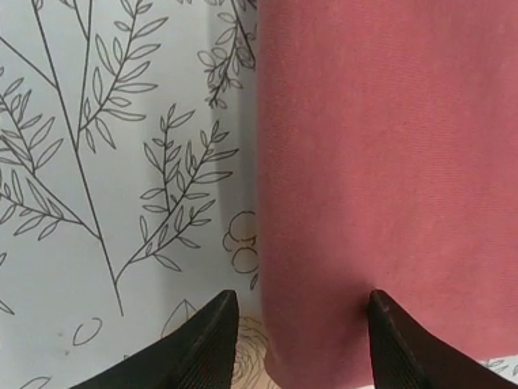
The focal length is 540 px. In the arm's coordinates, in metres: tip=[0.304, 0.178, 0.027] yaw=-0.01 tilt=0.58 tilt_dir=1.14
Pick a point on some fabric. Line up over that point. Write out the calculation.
Fabric: pixel (501, 90)
Where the gripper would land: (299, 298)
Offset right in the image ≈ 0.058 m
Offset up in the image ≈ 0.056 m
Image right, in the arm's axes = (cos(yaw), sin(yaw)) = (cos(-0.01), sin(-0.01)) = (1.000, -0.010)
Image up, in the arm's axes = (-sin(yaw), cos(yaw)) = (0.010, 1.000)
Move = offset right × image right + offset up × image up = 0.058 × (1.000, -0.010) + 0.056 × (0.010, 1.000) = (0.059, 0.055) m
Goal = tip + move = (0.304, 0.178) + (0.059, 0.055) = (0.363, 0.233) m
Length of the move = √(0.059² + 0.055²) = 0.081 m
Lined up already (within 0.02 m)? 0.081 ≥ 0.02, so no
